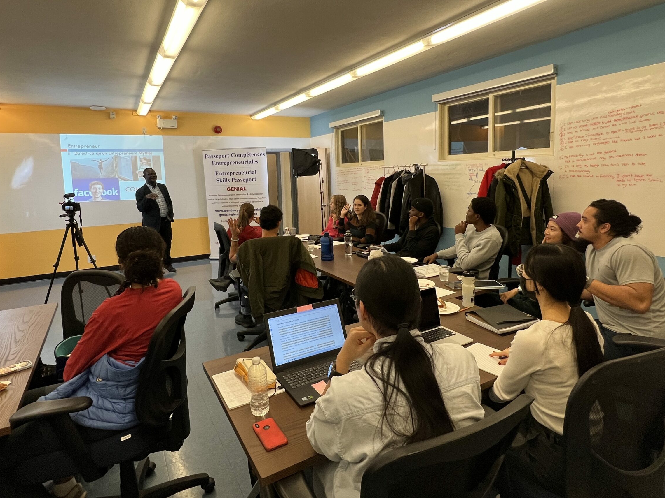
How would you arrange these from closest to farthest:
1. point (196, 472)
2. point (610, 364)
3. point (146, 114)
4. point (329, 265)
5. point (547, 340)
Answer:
point (610, 364) < point (547, 340) < point (196, 472) < point (329, 265) < point (146, 114)

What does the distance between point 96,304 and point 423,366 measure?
1995 millimetres

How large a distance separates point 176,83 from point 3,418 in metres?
4.52

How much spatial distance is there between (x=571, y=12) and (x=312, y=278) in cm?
286

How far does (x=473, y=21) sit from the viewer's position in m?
3.12

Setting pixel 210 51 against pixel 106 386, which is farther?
pixel 210 51

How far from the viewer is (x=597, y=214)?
225 cm

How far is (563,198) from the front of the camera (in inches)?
156

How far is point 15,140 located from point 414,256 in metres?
6.13

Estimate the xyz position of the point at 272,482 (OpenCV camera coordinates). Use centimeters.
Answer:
(-16, 63, 112)

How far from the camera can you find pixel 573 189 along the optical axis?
3.86 meters

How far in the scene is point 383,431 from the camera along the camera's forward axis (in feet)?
3.18

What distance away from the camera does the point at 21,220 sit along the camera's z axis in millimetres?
6411

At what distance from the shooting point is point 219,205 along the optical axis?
7.47 metres

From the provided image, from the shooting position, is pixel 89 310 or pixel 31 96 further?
pixel 31 96

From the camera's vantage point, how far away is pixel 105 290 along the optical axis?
7.52 ft

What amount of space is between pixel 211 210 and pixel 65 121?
257cm

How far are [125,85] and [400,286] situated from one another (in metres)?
5.32

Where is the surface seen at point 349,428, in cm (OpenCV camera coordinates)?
(4, 42, 98)

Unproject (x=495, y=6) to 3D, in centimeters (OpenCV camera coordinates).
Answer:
(113, -169, 289)

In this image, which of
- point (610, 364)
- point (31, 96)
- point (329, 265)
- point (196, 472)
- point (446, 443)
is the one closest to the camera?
point (446, 443)

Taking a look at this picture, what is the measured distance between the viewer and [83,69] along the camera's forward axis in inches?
172

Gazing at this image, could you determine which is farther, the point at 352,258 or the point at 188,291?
the point at 352,258
